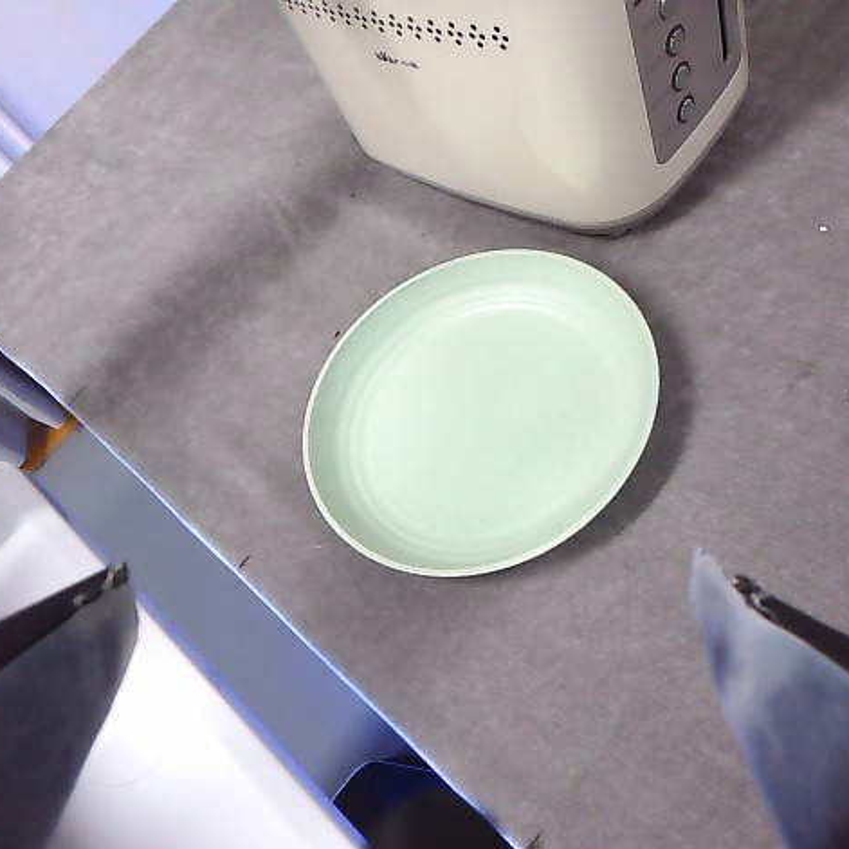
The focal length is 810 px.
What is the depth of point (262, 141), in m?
0.665
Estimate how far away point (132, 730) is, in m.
0.450
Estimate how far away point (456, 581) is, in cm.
41.2
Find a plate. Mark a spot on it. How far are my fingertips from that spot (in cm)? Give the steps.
Where the fingertips would meet: at (420, 586), depth ≈ 13.4 cm
Plate: at (482, 413), depth ≈ 45.0 cm
Ahead = object depth - fingertip depth = 45.0 - 13.4 = 31.6 cm
Right of the fingertips ≈ 3.4 cm
Down from the fingertips ≈ -3.5 cm
Total distance = sqrt(ahead^2 + right^2 + down^2) = sqrt(31.6^2 + 3.4^2 + (-3.5)^2) = 32.0 cm
